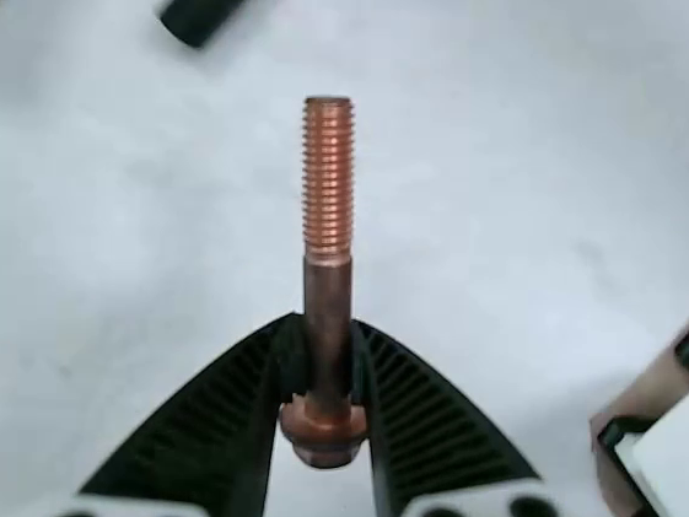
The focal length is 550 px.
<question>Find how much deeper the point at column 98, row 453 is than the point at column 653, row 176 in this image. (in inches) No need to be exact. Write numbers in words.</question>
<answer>two inches</answer>
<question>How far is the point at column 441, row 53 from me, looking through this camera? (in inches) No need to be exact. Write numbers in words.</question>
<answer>seven inches</answer>
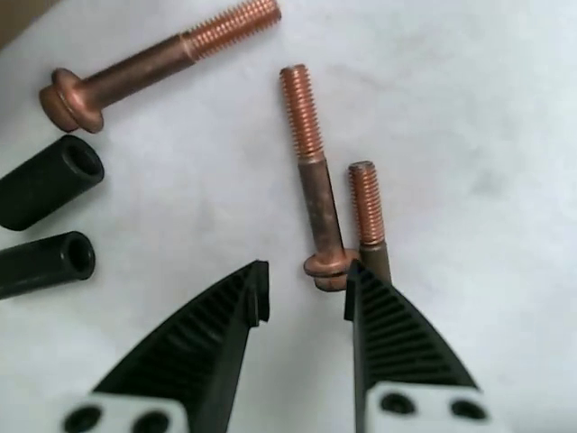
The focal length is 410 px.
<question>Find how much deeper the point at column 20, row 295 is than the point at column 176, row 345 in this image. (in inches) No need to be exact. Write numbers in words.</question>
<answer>two inches</answer>
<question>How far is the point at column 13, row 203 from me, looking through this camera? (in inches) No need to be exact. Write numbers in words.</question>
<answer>five inches</answer>
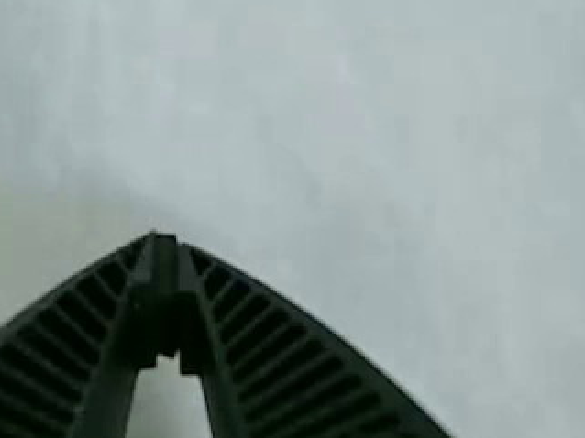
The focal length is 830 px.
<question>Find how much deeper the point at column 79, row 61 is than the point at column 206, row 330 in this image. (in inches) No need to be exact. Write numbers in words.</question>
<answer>two inches</answer>
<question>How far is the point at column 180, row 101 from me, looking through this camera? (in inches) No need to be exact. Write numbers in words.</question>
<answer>six inches</answer>
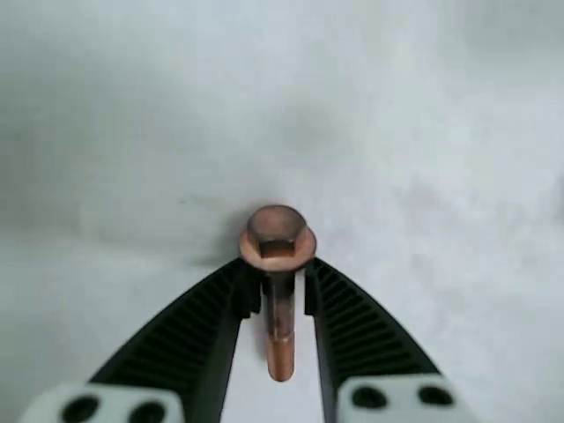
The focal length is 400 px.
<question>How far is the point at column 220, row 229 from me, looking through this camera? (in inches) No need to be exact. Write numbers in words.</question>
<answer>five inches</answer>
